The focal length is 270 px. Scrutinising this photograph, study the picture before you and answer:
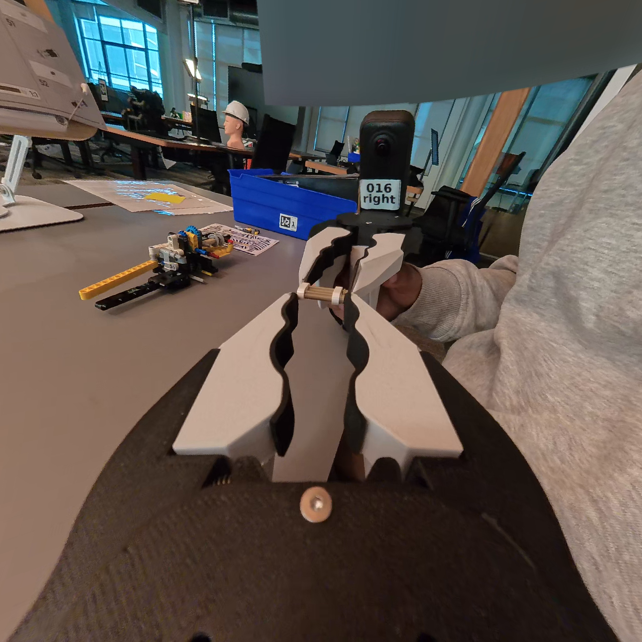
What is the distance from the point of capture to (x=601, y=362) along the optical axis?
0.502ft

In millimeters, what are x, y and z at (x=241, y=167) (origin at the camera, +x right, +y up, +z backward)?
(-858, 1659, -2909)

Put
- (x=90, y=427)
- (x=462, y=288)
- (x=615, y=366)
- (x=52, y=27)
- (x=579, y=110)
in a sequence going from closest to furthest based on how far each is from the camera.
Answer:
(x=615, y=366) < (x=90, y=427) < (x=462, y=288) < (x=52, y=27) < (x=579, y=110)

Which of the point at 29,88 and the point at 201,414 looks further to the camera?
the point at 29,88

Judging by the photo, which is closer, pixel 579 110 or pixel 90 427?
pixel 90 427

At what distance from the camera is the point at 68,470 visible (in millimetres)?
151

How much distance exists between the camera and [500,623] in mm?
38

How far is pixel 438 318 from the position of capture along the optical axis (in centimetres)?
31.4

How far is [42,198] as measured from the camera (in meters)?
0.506

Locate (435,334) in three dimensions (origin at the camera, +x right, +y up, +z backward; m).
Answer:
(0.140, -0.017, -0.330)

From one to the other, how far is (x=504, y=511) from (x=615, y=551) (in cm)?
10.6

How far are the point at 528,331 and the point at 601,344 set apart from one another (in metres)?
0.046

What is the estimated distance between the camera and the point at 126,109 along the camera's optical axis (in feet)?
6.829

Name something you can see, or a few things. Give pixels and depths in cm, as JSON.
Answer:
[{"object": "partly built model", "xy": [177, 258], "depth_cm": 32.5}]

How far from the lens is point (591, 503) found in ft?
0.382

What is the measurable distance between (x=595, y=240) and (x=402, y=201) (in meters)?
0.147

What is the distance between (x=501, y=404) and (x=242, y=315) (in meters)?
0.255

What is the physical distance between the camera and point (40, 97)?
35.1cm
